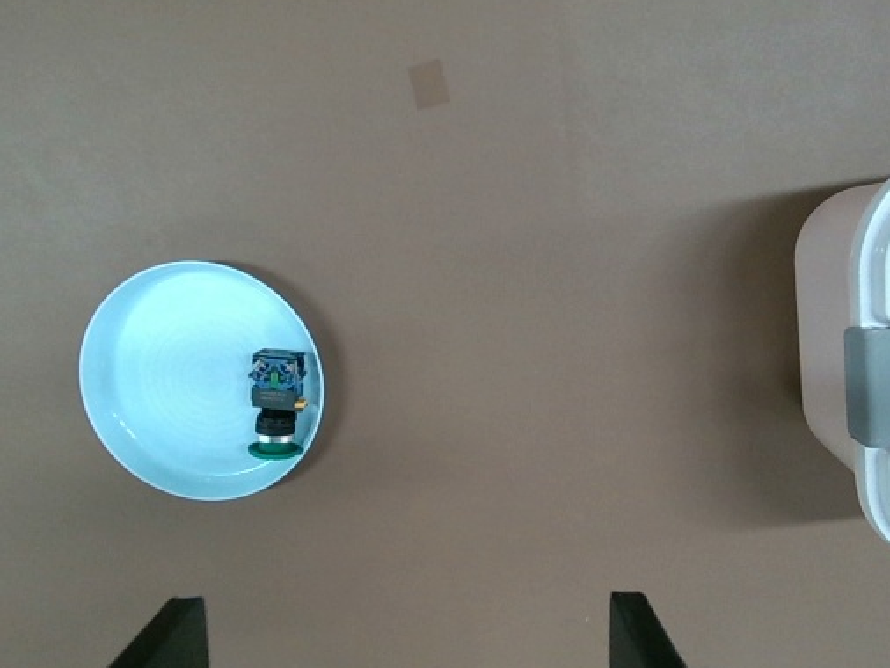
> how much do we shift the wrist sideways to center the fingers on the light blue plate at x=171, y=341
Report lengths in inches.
8.2 inches to the left
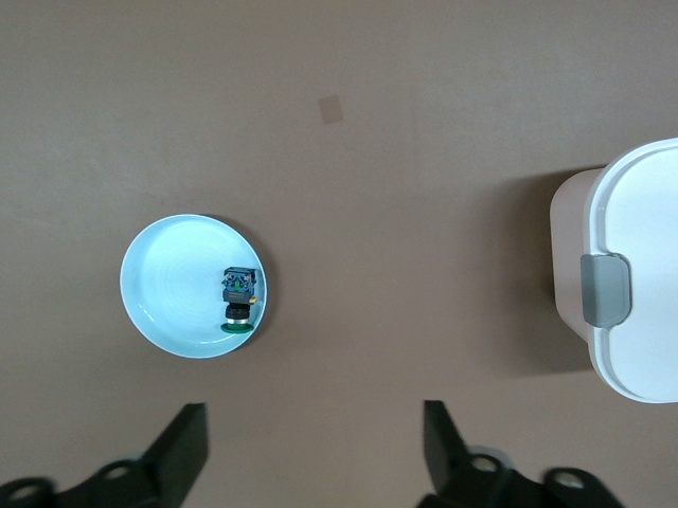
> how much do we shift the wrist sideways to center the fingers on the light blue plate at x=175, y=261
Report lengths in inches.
8.0 inches to the left
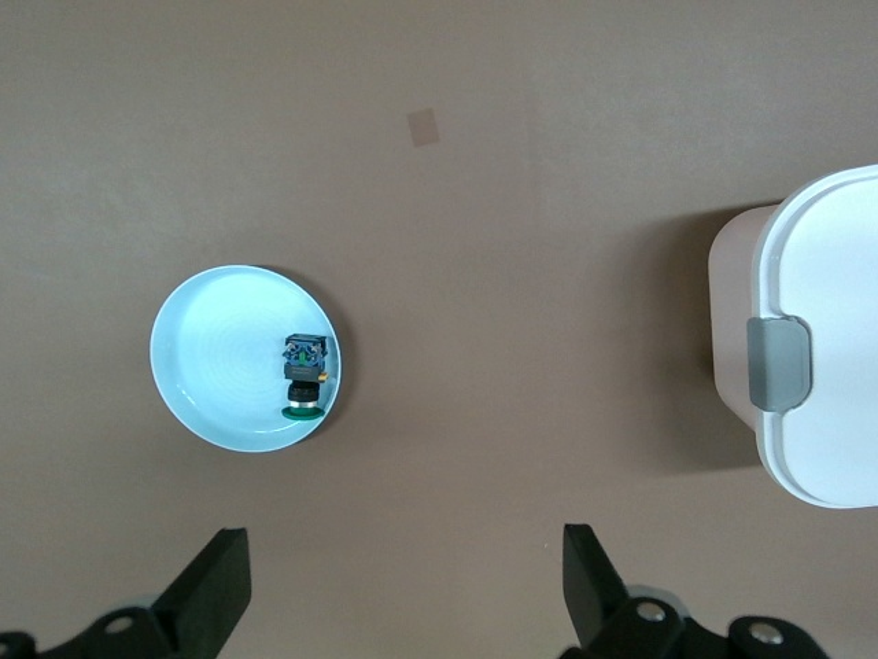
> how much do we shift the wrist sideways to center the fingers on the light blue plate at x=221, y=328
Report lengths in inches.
8.2 inches to the left
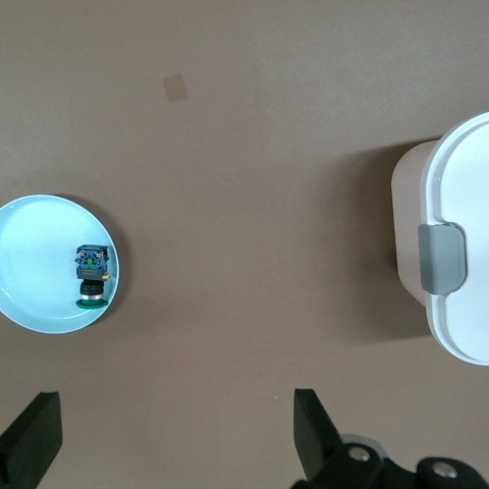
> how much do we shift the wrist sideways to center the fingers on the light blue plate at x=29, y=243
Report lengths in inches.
8.8 inches to the left
